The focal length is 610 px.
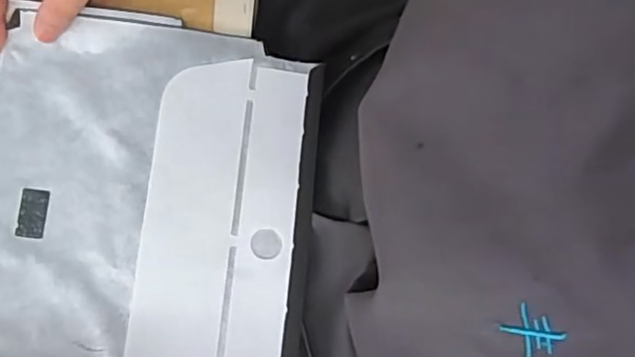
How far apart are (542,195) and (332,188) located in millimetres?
176

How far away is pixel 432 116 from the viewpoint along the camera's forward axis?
259 millimetres

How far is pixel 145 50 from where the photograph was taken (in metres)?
0.363

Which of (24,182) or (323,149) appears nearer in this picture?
(24,182)

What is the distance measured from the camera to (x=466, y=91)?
10.04 inches

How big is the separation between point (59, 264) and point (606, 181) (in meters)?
0.274

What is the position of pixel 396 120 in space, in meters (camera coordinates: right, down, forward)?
(0.032, -0.024, 0.267)

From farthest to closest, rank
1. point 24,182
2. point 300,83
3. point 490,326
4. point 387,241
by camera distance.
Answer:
point 300,83, point 24,182, point 387,241, point 490,326

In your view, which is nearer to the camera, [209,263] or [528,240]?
[528,240]

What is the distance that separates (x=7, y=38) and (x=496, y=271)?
0.308 meters

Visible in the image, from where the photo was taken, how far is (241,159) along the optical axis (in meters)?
0.365

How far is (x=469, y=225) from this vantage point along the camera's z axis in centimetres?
23.0

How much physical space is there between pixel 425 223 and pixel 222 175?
0.155m

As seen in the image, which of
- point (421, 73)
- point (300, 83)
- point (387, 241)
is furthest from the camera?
point (300, 83)

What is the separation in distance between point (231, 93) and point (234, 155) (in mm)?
40

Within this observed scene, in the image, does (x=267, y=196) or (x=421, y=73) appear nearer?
(x=421, y=73)

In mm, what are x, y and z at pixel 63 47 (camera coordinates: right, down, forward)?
(-156, -81, 357)

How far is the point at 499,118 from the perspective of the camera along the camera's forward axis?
24.4 cm

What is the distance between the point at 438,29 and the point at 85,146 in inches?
8.21

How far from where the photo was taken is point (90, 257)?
0.337m

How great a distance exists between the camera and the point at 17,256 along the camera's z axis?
1.074 ft

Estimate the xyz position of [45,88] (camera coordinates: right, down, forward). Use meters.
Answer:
(-0.167, -0.056, 0.354)

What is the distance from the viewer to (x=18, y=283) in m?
0.324
